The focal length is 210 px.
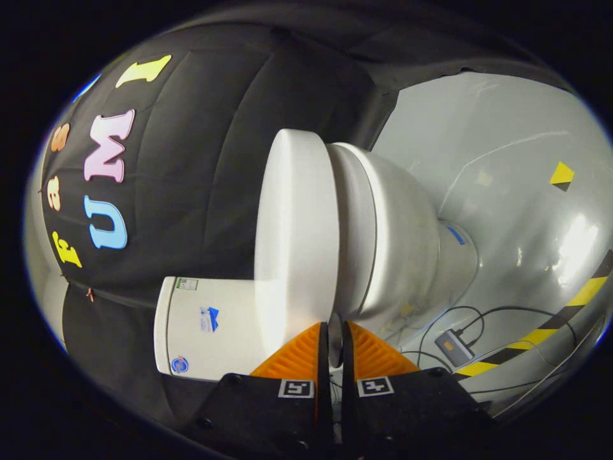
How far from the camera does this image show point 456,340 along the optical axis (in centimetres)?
30.6

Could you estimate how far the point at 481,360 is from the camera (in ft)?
0.758

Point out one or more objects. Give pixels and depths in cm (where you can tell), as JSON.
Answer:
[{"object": "bowl run cables", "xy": [480, 316]}, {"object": "glossy floor", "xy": [524, 191]}, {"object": "toilet bowl", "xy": [403, 236]}, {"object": "tank", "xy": [205, 326], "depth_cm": 38.8}, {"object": "toilet lid", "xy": [295, 236]}]

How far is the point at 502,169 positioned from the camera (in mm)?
295

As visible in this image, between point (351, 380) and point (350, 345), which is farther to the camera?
point (350, 345)

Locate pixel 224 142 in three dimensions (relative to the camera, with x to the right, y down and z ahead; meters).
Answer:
(-0.305, -0.362, 0.654)

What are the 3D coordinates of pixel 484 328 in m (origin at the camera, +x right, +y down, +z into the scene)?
(0.366, 0.237, 0.267)

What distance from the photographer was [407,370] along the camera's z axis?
0.067m

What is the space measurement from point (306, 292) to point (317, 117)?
77.9 centimetres

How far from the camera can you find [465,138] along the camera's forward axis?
38.9cm

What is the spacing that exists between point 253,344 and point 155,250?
0.766 m

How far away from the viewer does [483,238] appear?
34.3cm

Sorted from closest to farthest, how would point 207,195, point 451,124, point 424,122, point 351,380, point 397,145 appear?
1. point 351,380
2. point 451,124
3. point 424,122
4. point 397,145
5. point 207,195

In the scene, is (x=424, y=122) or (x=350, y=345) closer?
(x=350, y=345)

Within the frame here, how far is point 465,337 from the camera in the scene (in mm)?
299

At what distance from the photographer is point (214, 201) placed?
77.9 centimetres

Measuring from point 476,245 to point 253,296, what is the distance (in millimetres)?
563
